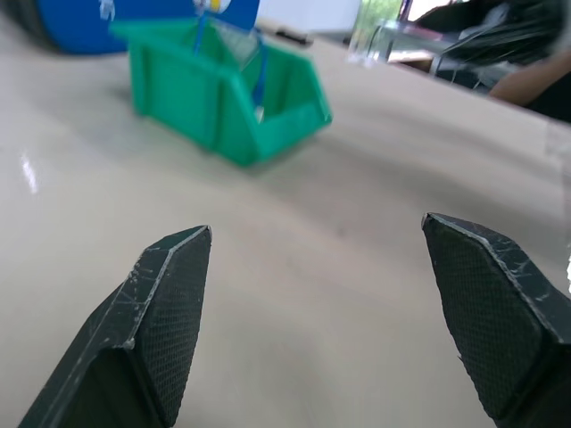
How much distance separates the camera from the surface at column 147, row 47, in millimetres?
280 millimetres
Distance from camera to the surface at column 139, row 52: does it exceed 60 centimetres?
no
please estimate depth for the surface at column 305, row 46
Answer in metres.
0.714 metres
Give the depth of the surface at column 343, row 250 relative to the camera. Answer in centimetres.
22.7 centimetres
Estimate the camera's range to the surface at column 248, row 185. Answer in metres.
0.270 metres
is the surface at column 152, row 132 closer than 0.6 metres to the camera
yes
